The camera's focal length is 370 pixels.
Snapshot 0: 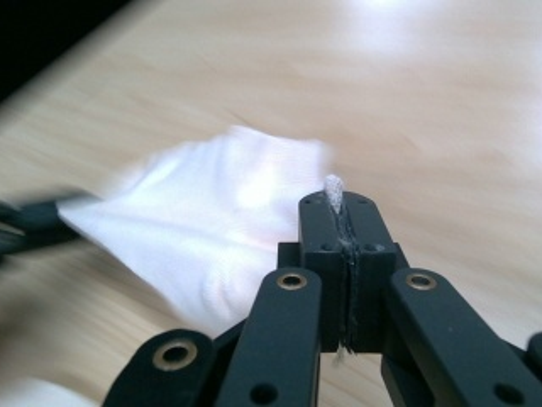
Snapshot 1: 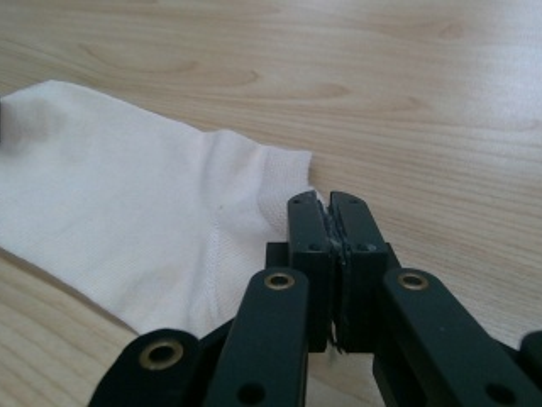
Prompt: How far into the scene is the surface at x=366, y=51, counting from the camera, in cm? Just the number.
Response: 19.2

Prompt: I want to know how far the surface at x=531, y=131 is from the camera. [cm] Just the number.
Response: 14.3

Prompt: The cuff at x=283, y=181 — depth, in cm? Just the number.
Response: 13.4

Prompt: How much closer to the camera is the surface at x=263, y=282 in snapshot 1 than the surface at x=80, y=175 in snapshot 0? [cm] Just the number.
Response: 22.3

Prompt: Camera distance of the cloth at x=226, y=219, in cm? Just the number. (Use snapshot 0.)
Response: 19.1

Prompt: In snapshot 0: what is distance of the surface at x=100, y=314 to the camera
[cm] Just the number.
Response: 20.4

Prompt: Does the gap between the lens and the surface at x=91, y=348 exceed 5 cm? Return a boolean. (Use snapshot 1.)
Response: true

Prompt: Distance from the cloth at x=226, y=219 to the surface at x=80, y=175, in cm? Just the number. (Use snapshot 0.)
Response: 16.2

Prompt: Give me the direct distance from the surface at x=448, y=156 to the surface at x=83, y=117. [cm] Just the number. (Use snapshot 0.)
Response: 31.5

